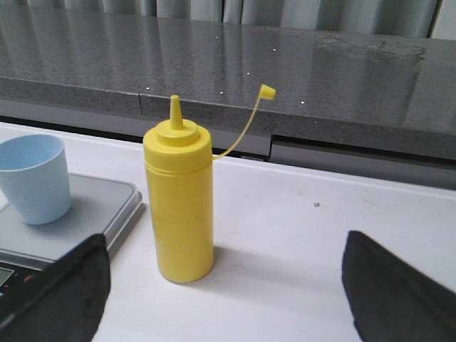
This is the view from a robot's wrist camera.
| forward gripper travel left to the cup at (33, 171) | 228mm. |
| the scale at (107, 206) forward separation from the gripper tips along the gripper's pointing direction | 285mm. |
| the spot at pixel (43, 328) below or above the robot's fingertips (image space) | Below. |
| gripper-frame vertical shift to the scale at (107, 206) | 130mm down. |
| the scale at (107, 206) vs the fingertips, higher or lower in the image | Higher. |
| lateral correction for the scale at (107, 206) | Left. |
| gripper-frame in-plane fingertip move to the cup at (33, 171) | 196mm left, 61mm down. |
